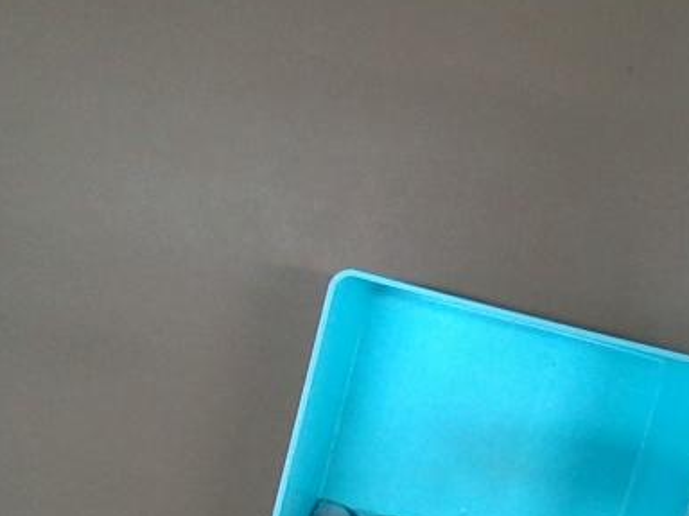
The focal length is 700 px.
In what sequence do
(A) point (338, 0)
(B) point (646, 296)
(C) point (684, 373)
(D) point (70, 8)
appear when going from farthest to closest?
1. (D) point (70, 8)
2. (A) point (338, 0)
3. (B) point (646, 296)
4. (C) point (684, 373)

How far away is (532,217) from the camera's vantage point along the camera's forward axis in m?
0.50

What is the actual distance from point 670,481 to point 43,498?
47.9 cm

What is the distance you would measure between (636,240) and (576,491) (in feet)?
0.61

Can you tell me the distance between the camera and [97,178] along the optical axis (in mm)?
562

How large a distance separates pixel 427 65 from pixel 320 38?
0.270 feet

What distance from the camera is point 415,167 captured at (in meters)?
0.52

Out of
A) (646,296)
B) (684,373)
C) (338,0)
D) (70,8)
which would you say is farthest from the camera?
(70,8)

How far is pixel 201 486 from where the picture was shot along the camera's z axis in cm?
54.0

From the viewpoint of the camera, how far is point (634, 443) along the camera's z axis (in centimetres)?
47.9

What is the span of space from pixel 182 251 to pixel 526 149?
0.27 m

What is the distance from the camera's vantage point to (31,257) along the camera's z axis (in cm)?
57.1

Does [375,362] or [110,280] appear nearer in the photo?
[375,362]

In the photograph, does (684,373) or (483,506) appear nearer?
(684,373)

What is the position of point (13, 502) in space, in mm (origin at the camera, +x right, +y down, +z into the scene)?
(-272, 202, 570)

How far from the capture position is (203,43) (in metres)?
0.55

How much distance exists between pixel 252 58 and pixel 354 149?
0.341 feet

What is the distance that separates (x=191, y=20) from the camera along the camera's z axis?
0.55 meters

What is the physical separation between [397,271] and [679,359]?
0.21 m

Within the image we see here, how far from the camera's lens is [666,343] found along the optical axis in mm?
477

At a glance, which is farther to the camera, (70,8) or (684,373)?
(70,8)

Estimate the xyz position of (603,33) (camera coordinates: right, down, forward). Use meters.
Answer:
(0.183, -0.157, 0.494)

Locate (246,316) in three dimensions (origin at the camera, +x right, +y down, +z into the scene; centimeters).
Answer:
(-7.4, 4.5, 53.6)
